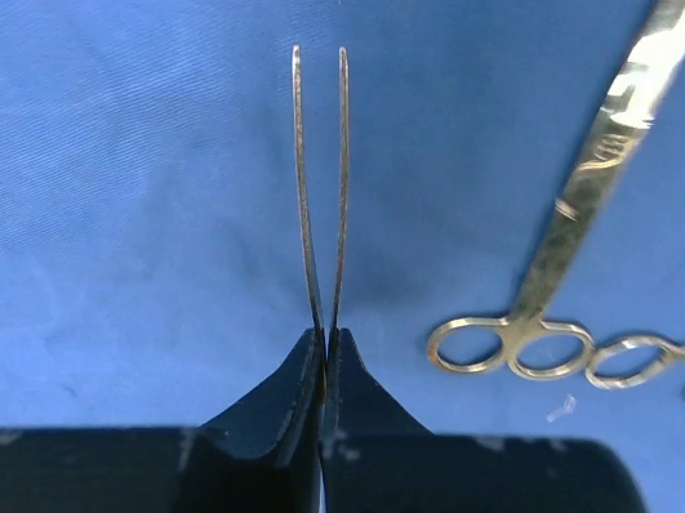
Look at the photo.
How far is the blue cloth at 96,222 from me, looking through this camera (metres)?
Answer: 0.14
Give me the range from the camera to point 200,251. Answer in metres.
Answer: 0.14
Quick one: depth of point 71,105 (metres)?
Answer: 0.11
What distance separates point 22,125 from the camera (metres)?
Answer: 0.12
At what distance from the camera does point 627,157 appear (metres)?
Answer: 0.11
